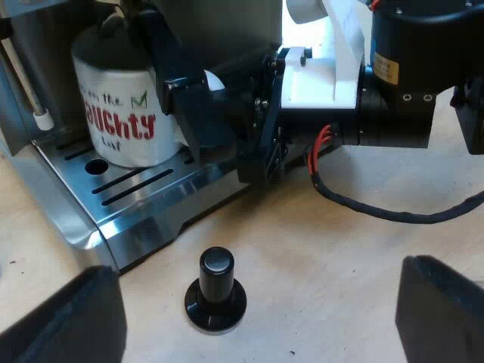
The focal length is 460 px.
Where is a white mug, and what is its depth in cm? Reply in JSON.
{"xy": [133, 135], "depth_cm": 36.3}
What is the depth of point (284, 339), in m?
0.361
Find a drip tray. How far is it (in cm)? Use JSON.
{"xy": [140, 207], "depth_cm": 36.7}
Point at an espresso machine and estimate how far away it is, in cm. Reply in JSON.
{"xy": [115, 213], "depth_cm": 36.0}
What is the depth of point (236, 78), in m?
0.489
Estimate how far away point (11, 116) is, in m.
0.379
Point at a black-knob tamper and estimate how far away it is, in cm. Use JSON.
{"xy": [215, 299], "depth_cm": 34.6}
